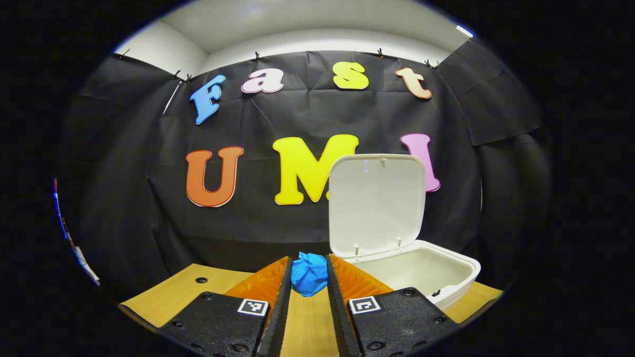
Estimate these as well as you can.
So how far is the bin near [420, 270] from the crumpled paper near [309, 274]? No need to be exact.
Measured point to point, the bin near [420, 270] and the crumpled paper near [309, 274] are 26 centimetres apart.
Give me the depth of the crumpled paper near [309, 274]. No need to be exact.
The z-distance from the camera to the crumpled paper near [309, 274] is 11 centimetres.
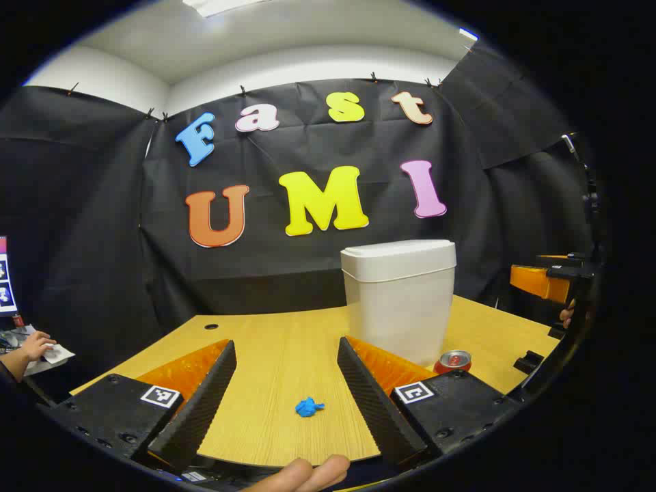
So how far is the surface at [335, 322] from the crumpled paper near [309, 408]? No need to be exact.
Measured point to point, the surface at [335, 322] and the crumpled paper near [309, 408] are 39 centimetres apart.
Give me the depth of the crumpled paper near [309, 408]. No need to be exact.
The z-distance from the camera to the crumpled paper near [309, 408] is 25 centimetres.
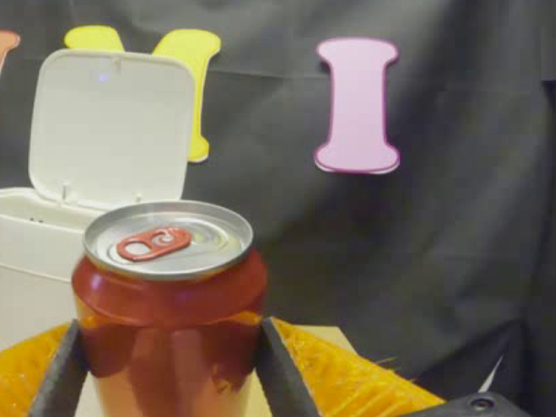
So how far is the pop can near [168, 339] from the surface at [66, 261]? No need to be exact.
Measured point to point, the pop can near [168, 339] and the surface at [66, 261] are 22 centimetres apart.
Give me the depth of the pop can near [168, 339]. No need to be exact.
The z-distance from the camera to the pop can near [168, 339] is 11 centimetres.
